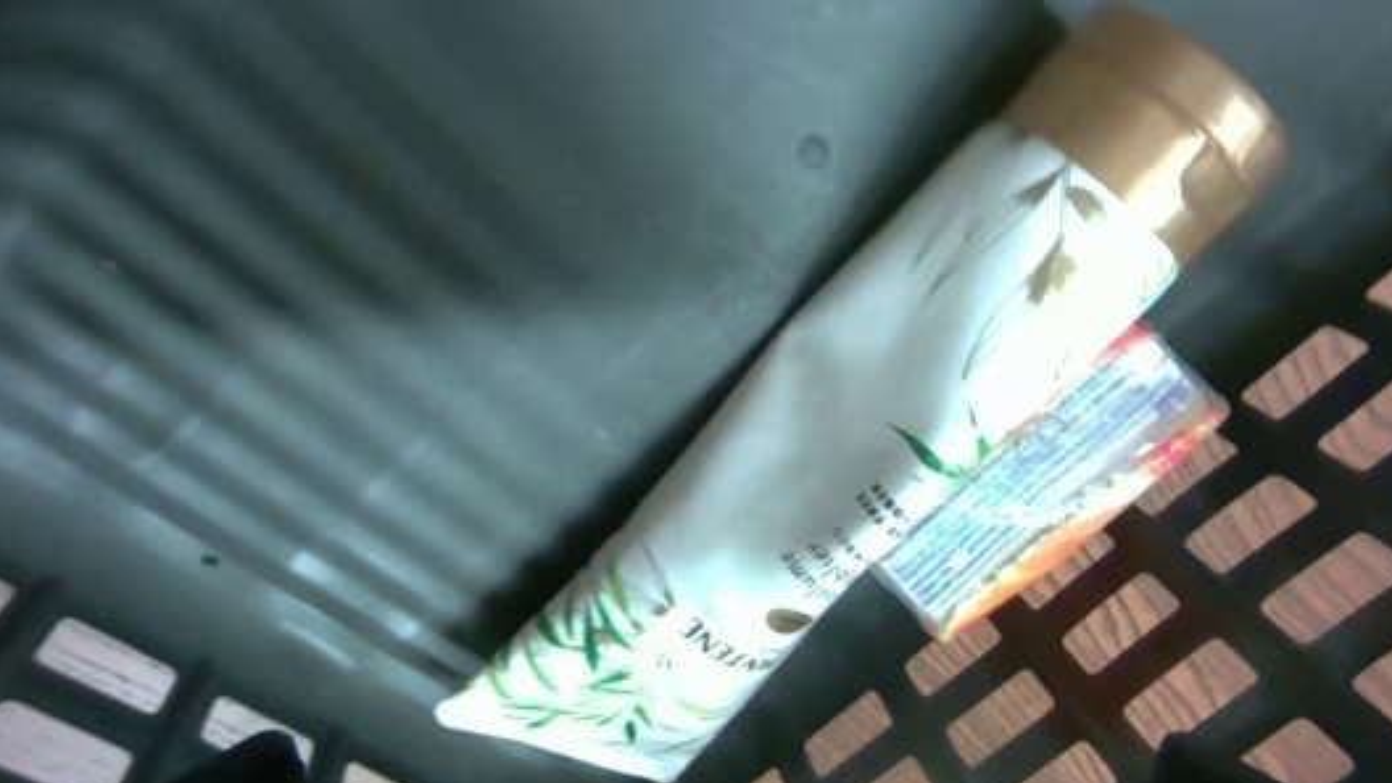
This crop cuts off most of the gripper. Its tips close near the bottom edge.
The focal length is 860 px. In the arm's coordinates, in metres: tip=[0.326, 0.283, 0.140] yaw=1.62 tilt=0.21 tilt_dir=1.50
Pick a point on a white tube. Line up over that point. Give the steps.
White tube: at (866, 452)
Where the gripper would land: (603, 386)
Error right in the image ≈ 0.050 m
Error up in the image ≈ -0.002 m
Image right, in the arm's axes = (cos(yaw), sin(yaw)) = (cos(1.62), sin(1.62)) = (-0.049, 0.999)
Image up, in the arm's axes = (-sin(yaw), cos(yaw)) = (-0.999, -0.049)
Move = error right × image right + error up × image up = 0.050 × (-0.049, 0.999) + (-0.002) × (-0.999, -0.049) = (0.000, 0.050) m
Goal = tip + move = (0.326, 0.283) + (0.000, 0.050) = (0.326, 0.333) m
Distance to move = √(0.000² + 0.050²) = 0.050 m
Already lined up (within 0.02 m)? 0.050 ≥ 0.02, so no
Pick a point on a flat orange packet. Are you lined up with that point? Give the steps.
Flat orange packet: at (1090, 452)
Where the gripper would land: (603, 386)
Error right in the image ≈ 0.098 m
Error up in the image ≈ -0.004 m
Image right, in the arm's axes = (cos(yaw), sin(yaw)) = (cos(1.62), sin(1.62)) = (-0.049, 0.999)
Image up, in the arm's axes = (-sin(yaw), cos(yaw)) = (-0.999, -0.049)
Move = error right × image right + error up × image up = 0.098 × (-0.049, 0.999) + (-0.004) × (-0.999, -0.049) = (-0.001, 0.098) m
Goal = tip + move = (0.326, 0.283) + (-0.001, 0.098) = (0.325, 0.381) m
Distance to move = √((-0.001)² + 0.098²) = 0.098 m
Lined up (within 0.02 m)? 0.098 ≥ 0.02, so no
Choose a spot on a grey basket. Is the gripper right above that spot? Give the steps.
Grey basket: at (259, 264)
Where the gripper would land: (603, 386)
Error right in the image ≈ -0.069 m
Error up in the image ≈ 0.031 m
Image right, in the arm's axes = (cos(yaw), sin(yaw)) = (cos(1.62), sin(1.62)) = (-0.049, 0.999)
Image up, in the arm's axes = (-sin(yaw), cos(yaw)) = (-0.999, -0.049)
Move = error right × image right + error up × image up = -0.069 × (-0.049, 0.999) + 0.031 × (-0.999, -0.049) = (-0.028, -0.070) m
Goal = tip + move = (0.326, 0.283) + (-0.028, -0.070) = (0.298, 0.213) m
Distance to move = √((-0.028)² + (-0.070)²) = 0.075 m
Lined up (within 0.02 m)? 0.075 ≥ 0.02, so no
